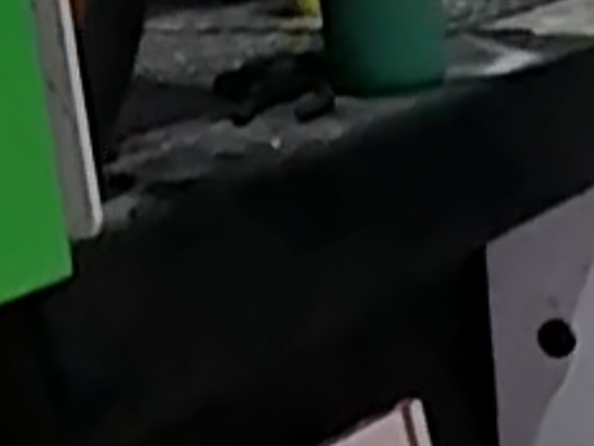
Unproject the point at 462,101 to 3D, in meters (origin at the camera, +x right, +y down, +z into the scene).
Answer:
(0.108, -0.079, 1.052)

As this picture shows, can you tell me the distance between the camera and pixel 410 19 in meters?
1.145

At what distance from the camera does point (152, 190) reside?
2.998ft

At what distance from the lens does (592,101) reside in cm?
121.4

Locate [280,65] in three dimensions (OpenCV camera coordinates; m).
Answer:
(-0.012, -0.113, 1.173)

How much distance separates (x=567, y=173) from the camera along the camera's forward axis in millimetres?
1247

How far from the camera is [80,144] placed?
72.6 centimetres

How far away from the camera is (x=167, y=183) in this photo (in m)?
0.916

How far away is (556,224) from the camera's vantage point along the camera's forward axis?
1.358 m

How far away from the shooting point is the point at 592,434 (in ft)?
4.603

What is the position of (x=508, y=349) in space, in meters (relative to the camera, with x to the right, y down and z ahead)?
(0.190, 0.114, 1.436)

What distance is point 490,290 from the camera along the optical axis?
1.420m
